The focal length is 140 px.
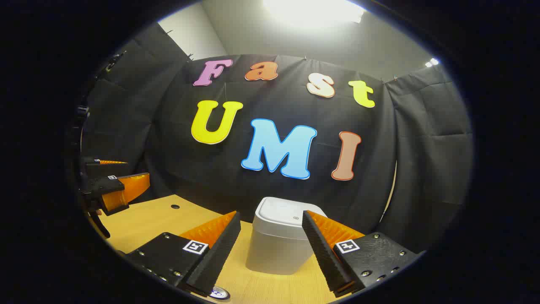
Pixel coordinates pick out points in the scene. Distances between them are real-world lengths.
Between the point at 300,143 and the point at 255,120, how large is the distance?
265 mm

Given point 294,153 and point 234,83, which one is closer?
point 294,153

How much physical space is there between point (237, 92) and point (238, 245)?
89.1 centimetres

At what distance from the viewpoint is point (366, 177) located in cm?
64.5

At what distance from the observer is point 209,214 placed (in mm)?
657

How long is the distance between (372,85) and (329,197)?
0.98 metres

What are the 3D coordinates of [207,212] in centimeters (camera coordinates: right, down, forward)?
(-38.4, 38.2, 67.5)

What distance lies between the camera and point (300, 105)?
67.5 cm

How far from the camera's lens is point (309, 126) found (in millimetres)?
660

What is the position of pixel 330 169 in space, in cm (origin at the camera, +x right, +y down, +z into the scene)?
(31.4, 7.9, 65.5)

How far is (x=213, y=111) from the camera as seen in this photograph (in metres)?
0.69

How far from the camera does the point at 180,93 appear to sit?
0.68 meters

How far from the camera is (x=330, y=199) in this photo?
2.189 ft

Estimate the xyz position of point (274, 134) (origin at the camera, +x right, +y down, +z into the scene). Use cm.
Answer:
(1.8, -12.5, 65.4)

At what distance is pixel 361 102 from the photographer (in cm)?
65.6

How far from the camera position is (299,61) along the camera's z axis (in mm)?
719

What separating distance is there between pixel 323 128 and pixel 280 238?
0.61m

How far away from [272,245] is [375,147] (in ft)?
2.61

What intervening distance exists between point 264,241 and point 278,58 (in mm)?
1147
